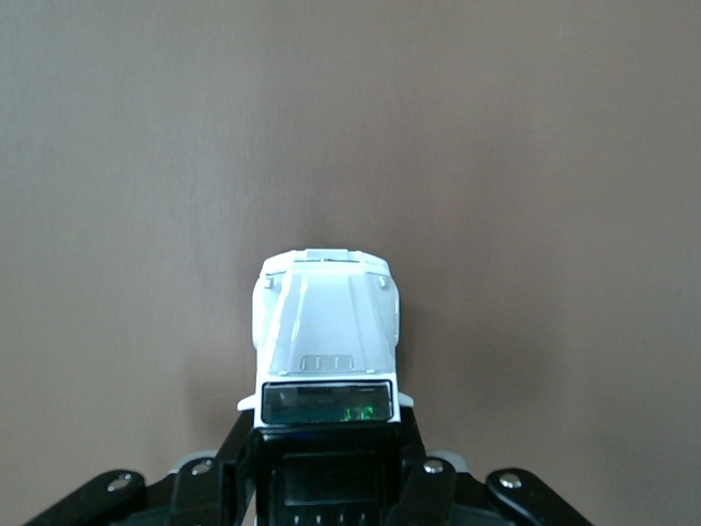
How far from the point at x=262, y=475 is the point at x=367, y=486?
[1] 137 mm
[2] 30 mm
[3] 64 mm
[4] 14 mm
2
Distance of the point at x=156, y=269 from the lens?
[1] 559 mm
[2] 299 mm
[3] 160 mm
3
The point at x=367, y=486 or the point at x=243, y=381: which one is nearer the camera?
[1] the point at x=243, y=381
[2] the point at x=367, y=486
2
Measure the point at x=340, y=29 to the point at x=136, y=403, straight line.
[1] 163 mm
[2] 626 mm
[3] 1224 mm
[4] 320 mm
1
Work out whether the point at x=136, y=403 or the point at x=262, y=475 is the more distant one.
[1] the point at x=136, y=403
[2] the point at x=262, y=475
1
